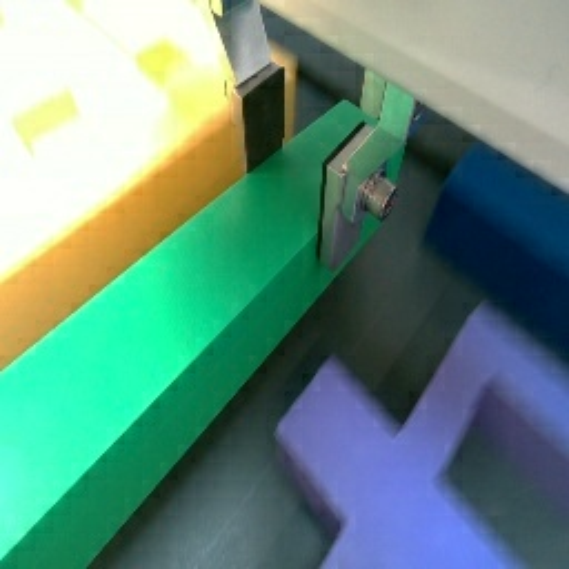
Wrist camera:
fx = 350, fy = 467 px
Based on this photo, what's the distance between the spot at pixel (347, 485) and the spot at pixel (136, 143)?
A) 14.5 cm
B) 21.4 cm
A
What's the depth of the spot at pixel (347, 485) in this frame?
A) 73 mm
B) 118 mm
B
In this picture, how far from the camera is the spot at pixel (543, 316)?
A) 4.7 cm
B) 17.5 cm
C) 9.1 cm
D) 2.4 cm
B
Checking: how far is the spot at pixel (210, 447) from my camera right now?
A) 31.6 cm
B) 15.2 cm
B
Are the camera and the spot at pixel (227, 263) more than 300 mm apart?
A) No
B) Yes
A
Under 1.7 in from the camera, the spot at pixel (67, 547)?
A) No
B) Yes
A
